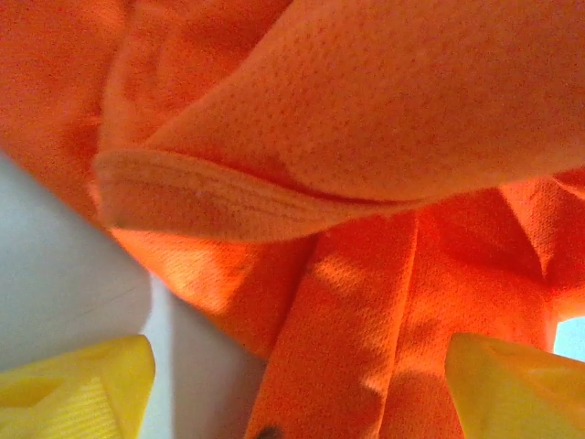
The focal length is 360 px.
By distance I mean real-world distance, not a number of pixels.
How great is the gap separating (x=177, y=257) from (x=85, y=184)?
3.0 cm

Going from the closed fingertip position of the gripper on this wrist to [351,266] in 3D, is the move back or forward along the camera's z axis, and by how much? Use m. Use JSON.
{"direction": "forward", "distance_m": 0.020}

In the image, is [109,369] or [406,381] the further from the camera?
[406,381]

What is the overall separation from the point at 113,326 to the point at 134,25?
8.8cm

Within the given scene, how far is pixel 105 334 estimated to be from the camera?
0.305 ft

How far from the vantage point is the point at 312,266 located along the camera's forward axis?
11.5cm

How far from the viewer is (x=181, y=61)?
11.0cm

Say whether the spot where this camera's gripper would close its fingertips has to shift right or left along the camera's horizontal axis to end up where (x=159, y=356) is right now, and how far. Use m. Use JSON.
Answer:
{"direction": "left", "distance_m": 0.039}

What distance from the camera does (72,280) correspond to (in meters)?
0.09

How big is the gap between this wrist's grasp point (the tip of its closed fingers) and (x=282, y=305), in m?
0.02

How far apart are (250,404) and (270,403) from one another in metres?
0.02

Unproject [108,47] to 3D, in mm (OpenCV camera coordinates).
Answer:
(-53, -49, 102)

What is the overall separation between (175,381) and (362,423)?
5.3 centimetres

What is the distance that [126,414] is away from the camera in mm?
81

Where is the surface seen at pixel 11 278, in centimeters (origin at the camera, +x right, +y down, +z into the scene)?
(-6.6, 1.4, 8.4)

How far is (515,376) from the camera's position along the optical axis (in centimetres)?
6.7

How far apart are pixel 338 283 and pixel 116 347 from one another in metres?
0.06

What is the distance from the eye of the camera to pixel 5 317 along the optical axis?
0.268 feet

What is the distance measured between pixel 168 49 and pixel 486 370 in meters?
0.12

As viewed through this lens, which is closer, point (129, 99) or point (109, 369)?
point (109, 369)

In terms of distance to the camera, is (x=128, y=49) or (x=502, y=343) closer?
(x=502, y=343)

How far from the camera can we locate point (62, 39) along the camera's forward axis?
0.09 metres

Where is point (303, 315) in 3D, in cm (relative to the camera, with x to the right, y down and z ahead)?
(0.3, 2.9, 10.9)

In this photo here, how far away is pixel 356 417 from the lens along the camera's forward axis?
0.10 m

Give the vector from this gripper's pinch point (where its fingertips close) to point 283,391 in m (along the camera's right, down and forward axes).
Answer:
(-0.004, 0.013, 0.006)
